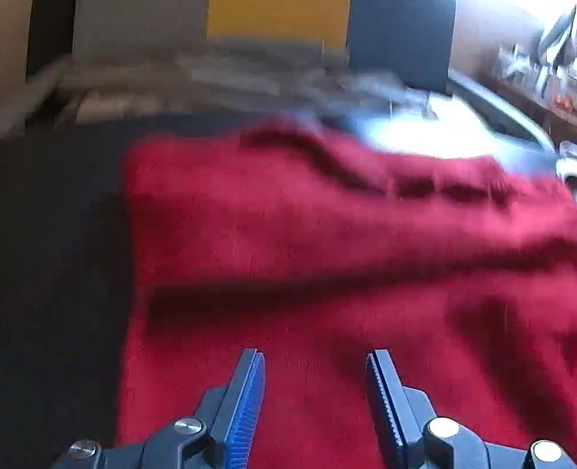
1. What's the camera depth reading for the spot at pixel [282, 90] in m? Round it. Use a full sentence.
The camera's distance to the spot at pixel [282, 90] comes out to 0.73 metres.
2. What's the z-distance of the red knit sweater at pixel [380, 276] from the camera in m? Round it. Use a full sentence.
Looking through the camera, the red knit sweater at pixel [380, 276] is about 0.21 metres away.
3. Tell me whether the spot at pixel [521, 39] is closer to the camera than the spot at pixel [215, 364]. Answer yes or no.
No
